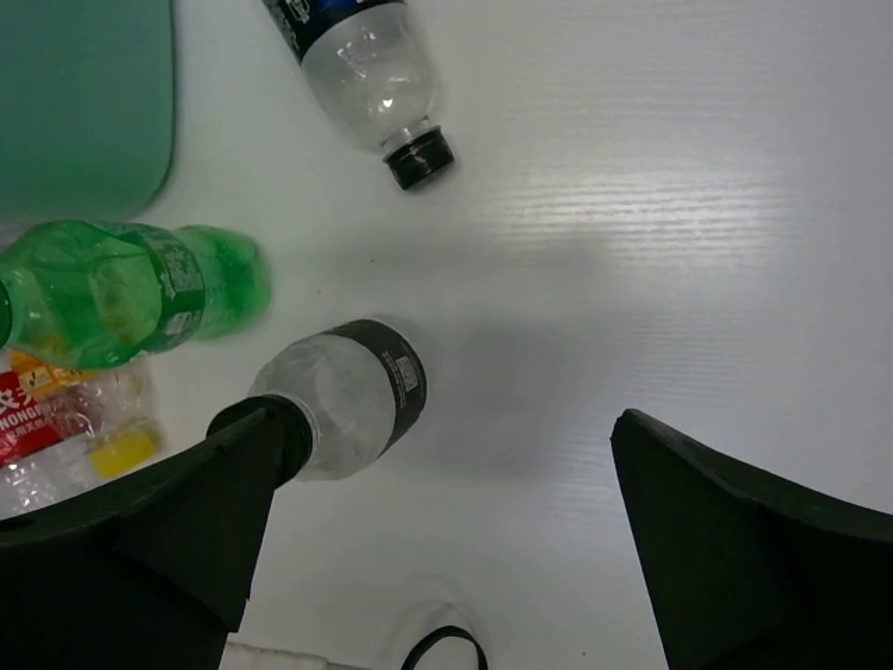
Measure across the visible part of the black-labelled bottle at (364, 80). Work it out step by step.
Real size ≈ 5.3 cm
Endpoints: (321, 104), (424, 48)
Apparent size = √((424 - 321)² + (104 - 48)²) = 117 px
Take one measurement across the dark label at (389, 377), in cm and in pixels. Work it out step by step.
Real size ≈ 5.4 cm
Endpoints: (361, 320), (412, 424)
Apparent size = √((412 - 361)² + (424 - 320)²) = 116 px
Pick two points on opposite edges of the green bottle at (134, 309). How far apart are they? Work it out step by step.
Real size ≈ 5.7 cm
Endpoints: (134, 224), (134, 356)
Apparent size = 356 - 224 = 132 px
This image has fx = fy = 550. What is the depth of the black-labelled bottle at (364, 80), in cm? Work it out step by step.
Depth = focal length · real size / apparent size = 550 · 5.3 / 117 = 24.9 cm
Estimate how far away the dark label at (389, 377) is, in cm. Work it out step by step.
Depth = focal length · real size / apparent size = 550 · 5.4 / 116 = 25.6 cm
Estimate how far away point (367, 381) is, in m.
0.216
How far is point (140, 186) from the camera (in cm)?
29.2
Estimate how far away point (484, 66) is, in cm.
26.8
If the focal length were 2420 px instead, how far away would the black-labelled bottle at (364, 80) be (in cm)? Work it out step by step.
Depth = focal length · real size / apparent size = 2420 · 5.3 / 117 = 109.6 cm
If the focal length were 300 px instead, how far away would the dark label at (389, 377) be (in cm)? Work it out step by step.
Depth = focal length · real size / apparent size = 300 · 5.4 / 116 = 14.0 cm
